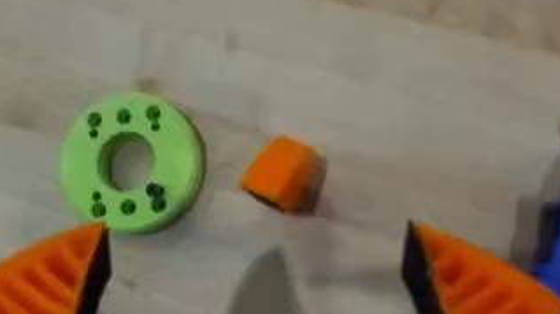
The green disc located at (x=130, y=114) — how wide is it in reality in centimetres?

about 9.1 centimetres

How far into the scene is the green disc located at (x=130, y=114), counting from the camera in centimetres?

about 41.1 centimetres

